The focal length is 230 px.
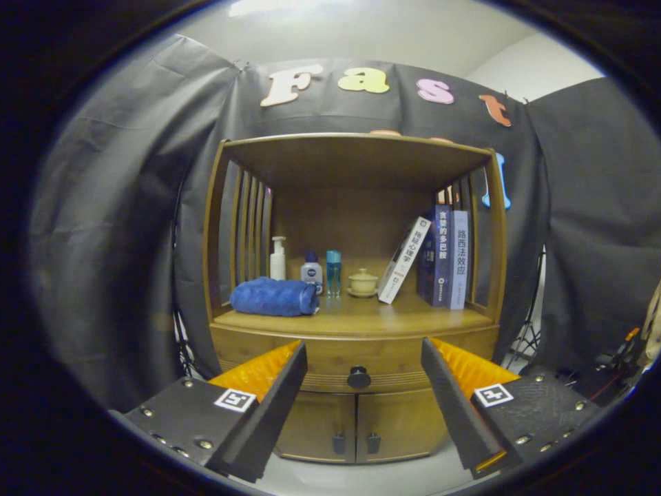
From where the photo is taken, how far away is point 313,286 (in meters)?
0.47

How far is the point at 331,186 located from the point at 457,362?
650mm

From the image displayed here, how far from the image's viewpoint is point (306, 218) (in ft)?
2.31

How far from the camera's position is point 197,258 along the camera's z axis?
0.70 meters

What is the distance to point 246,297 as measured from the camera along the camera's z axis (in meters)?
0.41

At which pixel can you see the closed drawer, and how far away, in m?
(332, 364), 0.324 m

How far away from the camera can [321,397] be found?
12.52 inches

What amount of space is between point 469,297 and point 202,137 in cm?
109.6

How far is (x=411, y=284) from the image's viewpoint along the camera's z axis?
2.172 feet

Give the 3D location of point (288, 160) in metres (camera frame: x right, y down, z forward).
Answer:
(-0.097, -0.220, 0.457)

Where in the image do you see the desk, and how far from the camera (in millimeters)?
(359, 320), 396 millimeters

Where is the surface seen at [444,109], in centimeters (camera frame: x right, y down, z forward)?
(47.2, -72.6, 72.7)

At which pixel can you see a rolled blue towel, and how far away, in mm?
(274, 297), 409 mm

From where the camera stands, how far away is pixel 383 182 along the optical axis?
0.61 metres

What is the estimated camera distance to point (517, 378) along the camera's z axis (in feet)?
0.18

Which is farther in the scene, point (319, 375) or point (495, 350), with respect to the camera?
point (495, 350)

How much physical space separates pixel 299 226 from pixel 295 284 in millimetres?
290

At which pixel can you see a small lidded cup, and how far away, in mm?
(363, 282), 581 mm

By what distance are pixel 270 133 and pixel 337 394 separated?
37.16 inches

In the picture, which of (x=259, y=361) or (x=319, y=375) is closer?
(x=259, y=361)

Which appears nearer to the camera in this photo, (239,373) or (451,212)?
(239,373)
